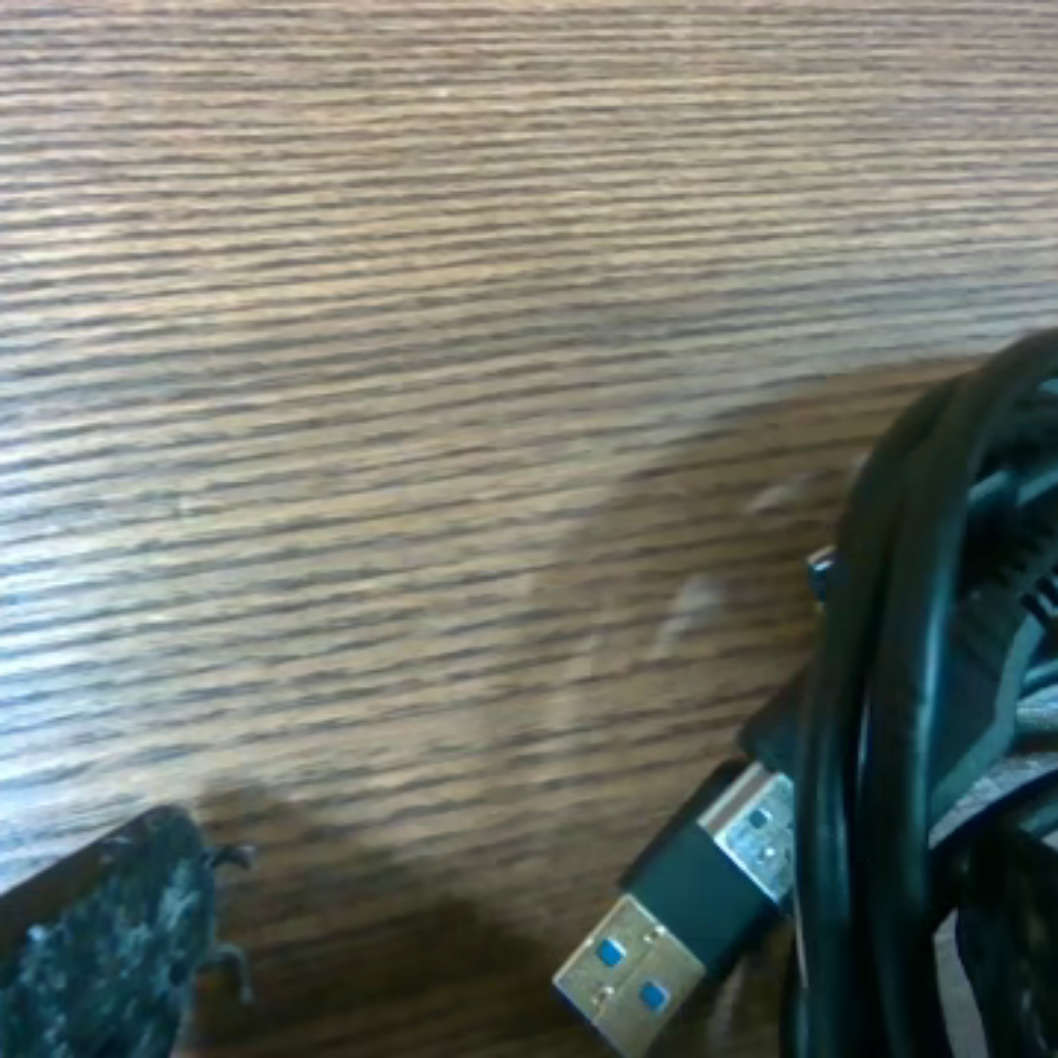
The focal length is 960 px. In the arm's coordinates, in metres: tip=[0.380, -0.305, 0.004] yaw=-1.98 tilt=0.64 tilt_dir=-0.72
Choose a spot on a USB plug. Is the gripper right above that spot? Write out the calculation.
USB plug: pixel (677, 918)
Going straight down, the gripper lands at: (555, 844)
Gap right in the picture: about 0.011 m
Gap up in the picture: about -0.006 m
Picture right, in the arm's axes = (cos(yaw), sin(yaw)) = (cos(-1.98), sin(-1.98)) = (-0.398, -0.917)
Picture up, in the arm's axes = (-sin(yaw), cos(yaw)) = (0.917, -0.398)
Move = gap right * picture right + gap up * picture up = 0.011 * (-0.398, -0.917) + (-0.006) * (0.917, -0.398) = (-0.010, -0.008) m
New position = tip + move = (0.380, -0.305) + (-0.010, -0.008) = (0.370, -0.313) m
Distance to move = sqrt((-0.010)^2 + (-0.008)^2) = 0.013 m
Lined up (within 0.02 m)? 0.013 < 0.02, so yes
